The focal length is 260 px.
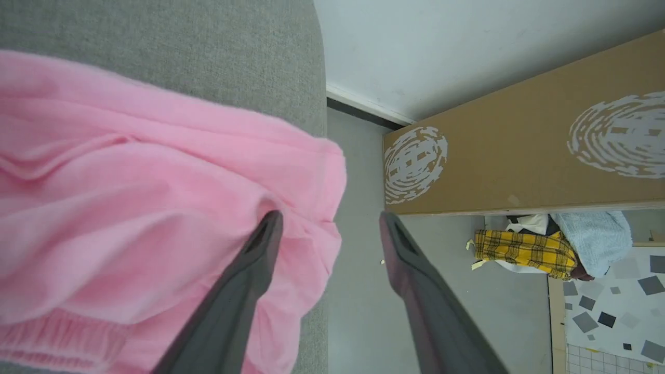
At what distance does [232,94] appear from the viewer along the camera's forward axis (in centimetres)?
18.2

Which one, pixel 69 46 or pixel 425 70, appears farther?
pixel 425 70

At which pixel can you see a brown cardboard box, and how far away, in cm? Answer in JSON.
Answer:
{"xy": [519, 140], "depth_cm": 46.5}

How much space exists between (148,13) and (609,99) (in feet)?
1.90

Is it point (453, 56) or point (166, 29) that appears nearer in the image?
point (166, 29)

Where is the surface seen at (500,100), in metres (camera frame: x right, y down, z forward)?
(0.332, -0.169, 0.497)

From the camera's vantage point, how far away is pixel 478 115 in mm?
532

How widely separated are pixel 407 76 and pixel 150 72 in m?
0.52

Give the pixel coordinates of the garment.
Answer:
(130, 208)

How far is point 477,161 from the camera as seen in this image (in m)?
0.53

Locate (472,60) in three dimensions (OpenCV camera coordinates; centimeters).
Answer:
(28.0, -25.1, 50.3)

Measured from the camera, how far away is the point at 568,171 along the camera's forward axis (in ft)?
1.32

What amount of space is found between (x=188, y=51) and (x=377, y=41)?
0.38m

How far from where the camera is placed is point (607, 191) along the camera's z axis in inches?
14.11

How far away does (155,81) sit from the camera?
0.15m

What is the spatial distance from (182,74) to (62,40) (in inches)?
2.30

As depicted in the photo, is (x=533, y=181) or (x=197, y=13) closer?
(x=197, y=13)

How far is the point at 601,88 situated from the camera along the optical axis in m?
0.38

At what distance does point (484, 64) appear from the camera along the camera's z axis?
51.8 centimetres
